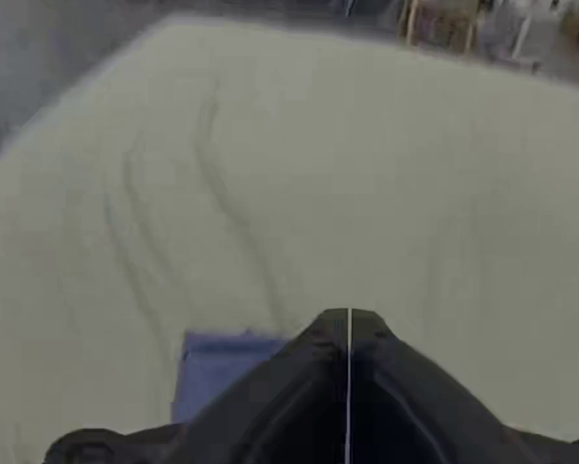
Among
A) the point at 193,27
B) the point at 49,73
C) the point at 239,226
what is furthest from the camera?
the point at 49,73

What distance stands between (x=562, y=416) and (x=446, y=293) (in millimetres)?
237

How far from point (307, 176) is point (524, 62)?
10.287 feet

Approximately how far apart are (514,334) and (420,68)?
0.898m

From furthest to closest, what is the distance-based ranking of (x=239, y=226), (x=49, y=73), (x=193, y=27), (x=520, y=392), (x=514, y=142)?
1. (x=49, y=73)
2. (x=193, y=27)
3. (x=514, y=142)
4. (x=239, y=226)
5. (x=520, y=392)

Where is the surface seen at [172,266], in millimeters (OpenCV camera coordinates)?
(-161, 51, 503)

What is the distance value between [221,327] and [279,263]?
12.2cm

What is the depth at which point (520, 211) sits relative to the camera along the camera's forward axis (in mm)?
595

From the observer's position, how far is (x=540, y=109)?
89.6 centimetres

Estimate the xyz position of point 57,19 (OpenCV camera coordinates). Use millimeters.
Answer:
(-2410, -1891, 2818)

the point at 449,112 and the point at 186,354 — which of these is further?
the point at 449,112

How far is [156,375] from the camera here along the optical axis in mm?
400

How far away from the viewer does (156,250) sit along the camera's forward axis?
51.7 centimetres

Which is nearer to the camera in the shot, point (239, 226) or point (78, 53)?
point (239, 226)

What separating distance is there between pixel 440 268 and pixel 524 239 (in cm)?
18.7

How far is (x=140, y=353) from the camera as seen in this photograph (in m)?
0.415

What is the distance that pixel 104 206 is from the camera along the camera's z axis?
56.5cm

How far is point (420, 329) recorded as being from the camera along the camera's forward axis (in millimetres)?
448

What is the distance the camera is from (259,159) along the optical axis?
664mm

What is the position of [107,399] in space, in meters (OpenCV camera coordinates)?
(-0.209, 0.196, 0.373)

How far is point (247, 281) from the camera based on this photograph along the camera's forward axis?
0.494 metres

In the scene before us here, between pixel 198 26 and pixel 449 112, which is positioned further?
pixel 198 26

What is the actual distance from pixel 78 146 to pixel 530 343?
33.45 inches
